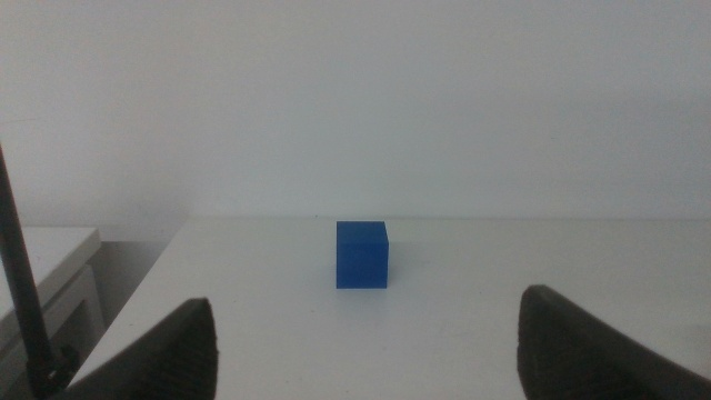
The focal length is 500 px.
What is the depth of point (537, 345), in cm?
10.7
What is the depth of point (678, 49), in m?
0.570
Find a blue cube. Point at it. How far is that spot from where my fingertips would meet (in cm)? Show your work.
Where the fingertips would meet: pixel (376, 323), depth ≈ 11.9 cm
Blue cube: pixel (363, 255), depth ≈ 47.8 cm
Ahead = object depth - fingertip depth = 47.8 - 11.9 = 35.9 cm
Right of the fingertips ≈ -0.1 cm
Down from the fingertips ≈ 2.1 cm
Straight-line distance = √(ahead² + right² + down²) = √(35.9² + (-0.1)² + 2.1²) = 36.0 cm
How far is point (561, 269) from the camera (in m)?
0.533
